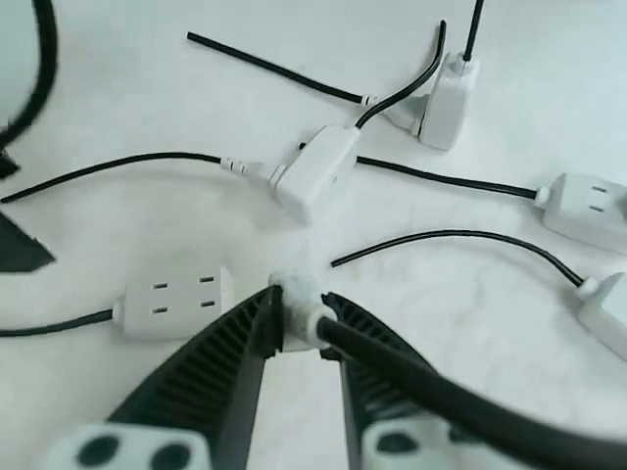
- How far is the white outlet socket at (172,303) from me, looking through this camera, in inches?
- 8.5 in
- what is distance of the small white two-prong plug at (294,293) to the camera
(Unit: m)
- 0.127 m
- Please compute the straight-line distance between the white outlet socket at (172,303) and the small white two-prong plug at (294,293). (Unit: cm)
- 10.8 cm
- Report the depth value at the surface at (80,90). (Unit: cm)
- 29.2 cm
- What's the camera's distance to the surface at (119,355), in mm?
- 214 mm
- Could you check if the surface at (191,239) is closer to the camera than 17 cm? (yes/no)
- no
